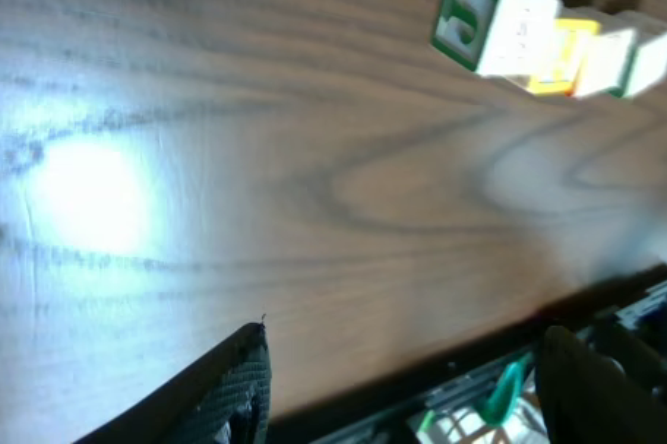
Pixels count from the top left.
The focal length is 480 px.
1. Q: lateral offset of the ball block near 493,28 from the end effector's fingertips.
Right: 3cm.
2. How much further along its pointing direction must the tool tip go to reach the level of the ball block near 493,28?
Roughly 9cm.
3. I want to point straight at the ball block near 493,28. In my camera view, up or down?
Up.
